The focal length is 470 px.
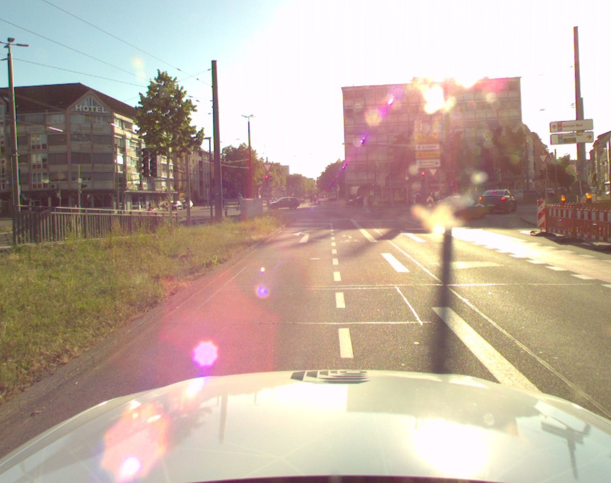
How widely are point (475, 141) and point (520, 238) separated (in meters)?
64.2

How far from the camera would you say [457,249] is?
41.8ft

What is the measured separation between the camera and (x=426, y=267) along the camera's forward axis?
977 centimetres

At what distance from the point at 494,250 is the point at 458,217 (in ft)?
46.9

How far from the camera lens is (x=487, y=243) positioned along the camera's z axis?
14175 millimetres

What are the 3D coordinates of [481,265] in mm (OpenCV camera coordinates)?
(3794, 506, 10023)

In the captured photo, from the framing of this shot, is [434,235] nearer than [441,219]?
Yes

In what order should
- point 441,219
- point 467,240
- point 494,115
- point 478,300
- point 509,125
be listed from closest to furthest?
point 478,300
point 467,240
point 441,219
point 509,125
point 494,115

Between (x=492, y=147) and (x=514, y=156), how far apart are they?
3.39 m

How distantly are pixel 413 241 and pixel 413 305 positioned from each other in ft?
29.7

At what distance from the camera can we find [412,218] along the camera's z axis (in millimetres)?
28660

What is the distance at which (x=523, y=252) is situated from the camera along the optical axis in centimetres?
1205

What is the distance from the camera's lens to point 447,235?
1695cm

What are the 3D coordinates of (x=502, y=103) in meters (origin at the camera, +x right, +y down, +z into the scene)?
(31.89, -21.99, 72.56)

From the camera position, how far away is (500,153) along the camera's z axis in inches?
2896

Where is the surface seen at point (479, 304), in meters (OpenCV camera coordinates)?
(2.39, 0.86, 6.46)

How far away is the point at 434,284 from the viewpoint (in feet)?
25.8

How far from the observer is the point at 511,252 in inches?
475

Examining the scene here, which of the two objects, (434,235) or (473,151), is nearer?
(434,235)

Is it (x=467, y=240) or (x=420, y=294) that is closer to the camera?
(x=420, y=294)

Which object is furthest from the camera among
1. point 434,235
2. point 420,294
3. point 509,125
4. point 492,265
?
point 509,125

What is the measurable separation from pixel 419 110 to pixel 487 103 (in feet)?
36.3

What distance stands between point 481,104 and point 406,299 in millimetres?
75245
